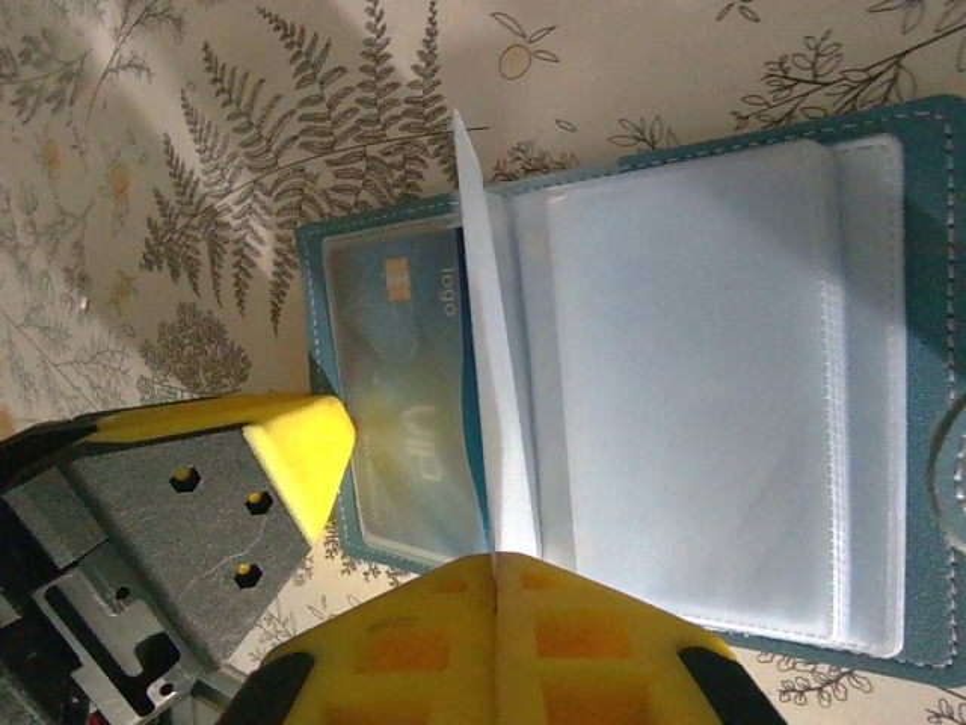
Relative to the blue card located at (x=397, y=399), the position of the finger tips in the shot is lower.
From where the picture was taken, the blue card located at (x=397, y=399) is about 0.159 metres away.
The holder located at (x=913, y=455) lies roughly 0.076 metres from the fingertips.
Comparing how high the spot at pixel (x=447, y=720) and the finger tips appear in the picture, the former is lower.
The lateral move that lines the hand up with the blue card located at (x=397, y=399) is 0.025 metres left.
